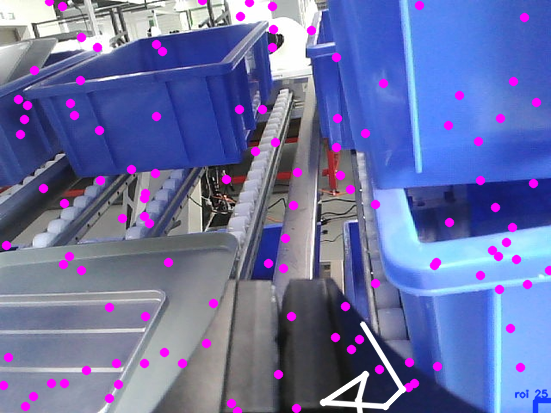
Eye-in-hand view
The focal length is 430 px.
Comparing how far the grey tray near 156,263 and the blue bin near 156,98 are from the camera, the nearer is the grey tray.
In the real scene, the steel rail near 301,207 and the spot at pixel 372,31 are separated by 296 millimetres, point to point.
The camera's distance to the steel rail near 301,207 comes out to 527 millimetres.
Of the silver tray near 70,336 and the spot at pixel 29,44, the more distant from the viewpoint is the spot at pixel 29,44.
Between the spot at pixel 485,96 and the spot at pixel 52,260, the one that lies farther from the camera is the spot at pixel 52,260.
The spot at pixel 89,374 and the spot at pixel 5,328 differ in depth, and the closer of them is the spot at pixel 89,374.
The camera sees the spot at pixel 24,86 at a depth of 777 millimetres.
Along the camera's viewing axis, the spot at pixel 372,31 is 256 millimetres out.
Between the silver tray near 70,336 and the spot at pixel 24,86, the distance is 551 millimetres.
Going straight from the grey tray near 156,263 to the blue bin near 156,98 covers 308 millimetres.
